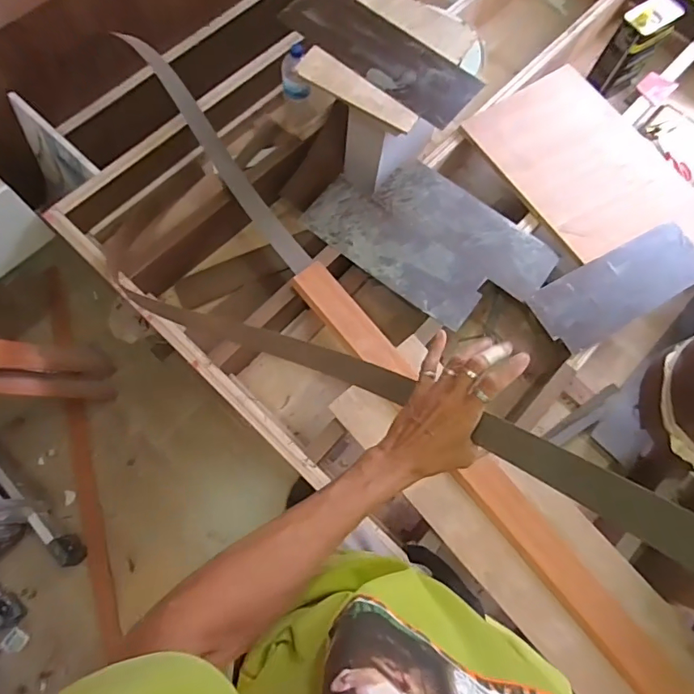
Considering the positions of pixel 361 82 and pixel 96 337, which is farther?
pixel 96 337

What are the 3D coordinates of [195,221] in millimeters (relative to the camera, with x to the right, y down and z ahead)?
(-379, -314, 1197)

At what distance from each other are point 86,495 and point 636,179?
1.709 meters

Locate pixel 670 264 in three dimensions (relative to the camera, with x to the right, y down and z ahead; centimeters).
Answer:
(78.8, -20.0, 116.9)

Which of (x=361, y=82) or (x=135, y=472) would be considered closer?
(x=361, y=82)

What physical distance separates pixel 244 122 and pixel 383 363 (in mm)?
828

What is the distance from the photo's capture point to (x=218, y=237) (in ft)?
4.097

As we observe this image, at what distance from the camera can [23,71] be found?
4.270 feet

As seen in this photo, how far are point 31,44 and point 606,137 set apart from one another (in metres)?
1.554

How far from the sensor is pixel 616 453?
1164 millimetres

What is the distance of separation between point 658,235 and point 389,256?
65.8cm

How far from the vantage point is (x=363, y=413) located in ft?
3.433

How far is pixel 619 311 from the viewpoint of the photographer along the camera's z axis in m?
1.154

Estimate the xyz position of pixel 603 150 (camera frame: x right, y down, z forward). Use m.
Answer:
(0.675, -0.517, 1.265)

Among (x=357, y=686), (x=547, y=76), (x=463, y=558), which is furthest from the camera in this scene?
(x=547, y=76)

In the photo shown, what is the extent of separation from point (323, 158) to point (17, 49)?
86.0 centimetres

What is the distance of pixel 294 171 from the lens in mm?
1251

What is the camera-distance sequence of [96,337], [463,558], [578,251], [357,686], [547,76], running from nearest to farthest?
[357,686]
[463,558]
[578,251]
[547,76]
[96,337]

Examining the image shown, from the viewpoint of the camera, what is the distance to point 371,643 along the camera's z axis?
27.1cm

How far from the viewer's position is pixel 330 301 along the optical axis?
42.18 inches

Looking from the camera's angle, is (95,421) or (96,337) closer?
(95,421)

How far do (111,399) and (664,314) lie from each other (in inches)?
60.02

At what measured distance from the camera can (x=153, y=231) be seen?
118.8cm
